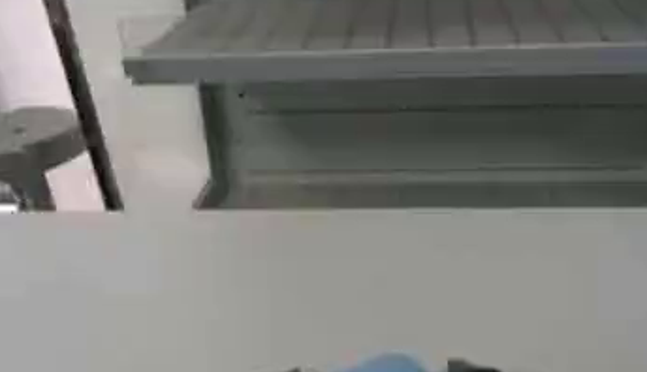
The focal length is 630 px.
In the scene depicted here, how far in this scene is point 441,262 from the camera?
292 mm

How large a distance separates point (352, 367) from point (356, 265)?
0.069 metres

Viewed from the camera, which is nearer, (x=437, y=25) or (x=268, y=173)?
(x=437, y=25)

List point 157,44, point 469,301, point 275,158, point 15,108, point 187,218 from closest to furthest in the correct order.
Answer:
point 469,301, point 187,218, point 157,44, point 275,158, point 15,108

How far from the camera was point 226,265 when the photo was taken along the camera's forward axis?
12.04 inches

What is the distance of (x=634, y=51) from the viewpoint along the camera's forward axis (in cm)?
77.9

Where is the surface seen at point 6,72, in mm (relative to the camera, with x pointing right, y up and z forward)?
(-780, 275, 1626)

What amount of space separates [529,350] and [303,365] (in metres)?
0.089

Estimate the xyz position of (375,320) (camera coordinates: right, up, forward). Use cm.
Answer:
(2.2, -5.7, 25.8)

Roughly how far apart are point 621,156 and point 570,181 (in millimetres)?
105

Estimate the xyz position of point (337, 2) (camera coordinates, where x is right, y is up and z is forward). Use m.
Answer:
(0.026, 0.298, 1.064)

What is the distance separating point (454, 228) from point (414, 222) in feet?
0.070

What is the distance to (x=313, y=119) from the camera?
1267mm

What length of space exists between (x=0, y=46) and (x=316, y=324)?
1.592 metres

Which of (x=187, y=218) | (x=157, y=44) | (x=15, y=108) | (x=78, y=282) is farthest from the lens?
(x=15, y=108)

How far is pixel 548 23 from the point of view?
884 millimetres

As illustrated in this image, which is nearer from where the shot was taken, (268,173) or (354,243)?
(354,243)

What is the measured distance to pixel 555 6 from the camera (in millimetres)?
957

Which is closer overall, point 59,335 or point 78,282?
point 59,335

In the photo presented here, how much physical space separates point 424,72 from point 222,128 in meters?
0.576

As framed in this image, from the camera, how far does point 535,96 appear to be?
3.830ft

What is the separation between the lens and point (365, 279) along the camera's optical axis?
28.5cm

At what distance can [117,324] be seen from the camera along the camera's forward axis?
0.273 m
